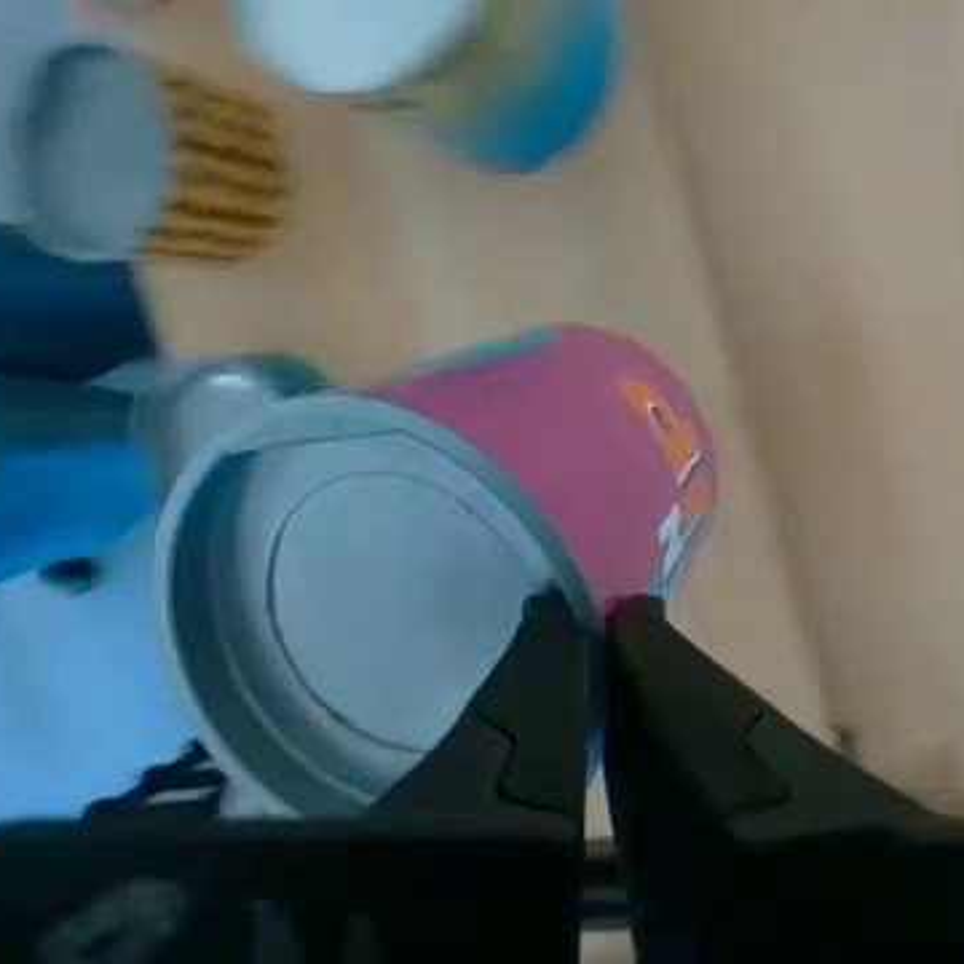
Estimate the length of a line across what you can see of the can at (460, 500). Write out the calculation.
Actual span ≈ 9.1 cm
Opposite edges: (186, 693), (657, 362)
Span in pixels = √((657 − 186)² + (693 − 362)²) = 576 px
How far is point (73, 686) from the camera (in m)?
1.511
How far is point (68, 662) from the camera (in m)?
1.503
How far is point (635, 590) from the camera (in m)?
0.106
